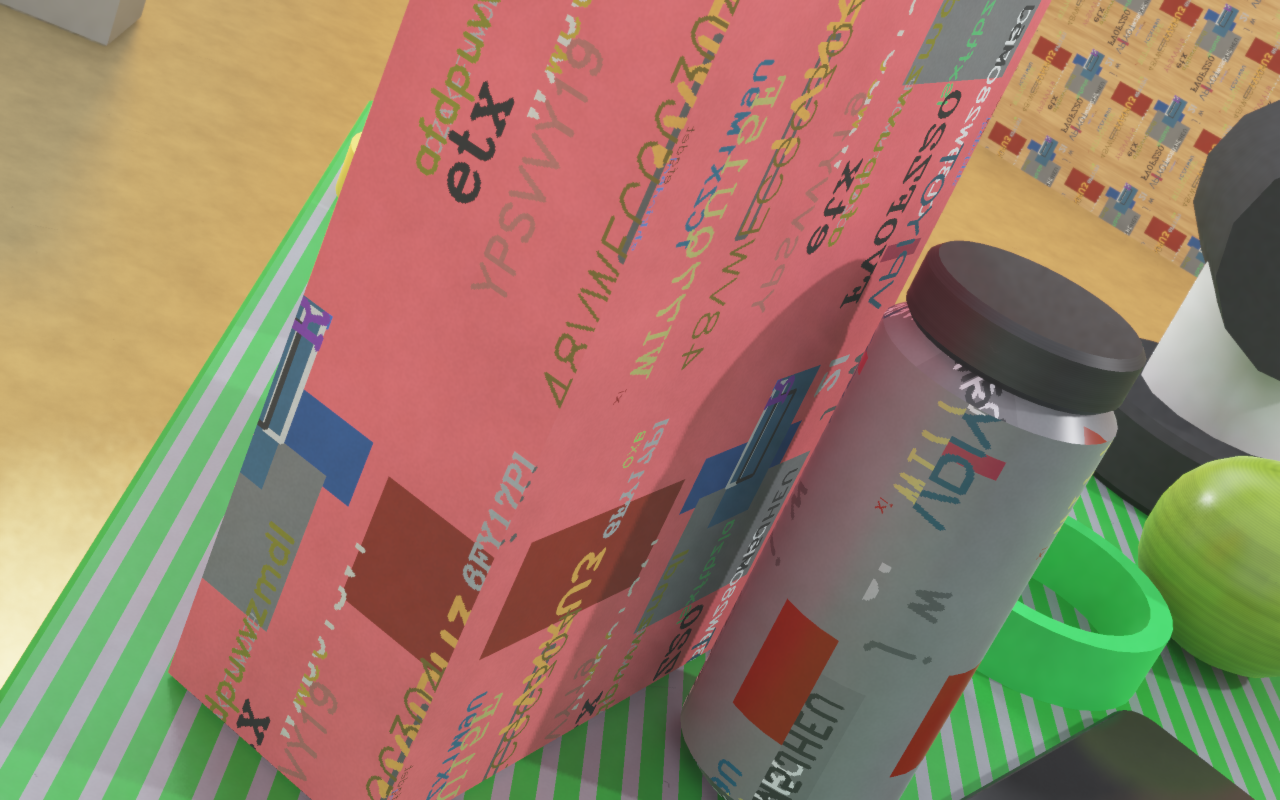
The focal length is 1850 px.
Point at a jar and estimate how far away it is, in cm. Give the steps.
Pixel: (911, 529)
Opposite edges: (795, 486), (1017, 600)
Apparent span = sqrt((1017 - 795)^2 + (600 - 486)^2) = 250 px
Actual span ≈ 5.9 cm
Distance from the camera = focal length * actual span / apparent span = 1850 * 5.9 / 250 = 43.7 cm
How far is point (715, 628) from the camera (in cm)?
51.6
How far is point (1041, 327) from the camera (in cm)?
40.6
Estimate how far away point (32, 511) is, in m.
1.542
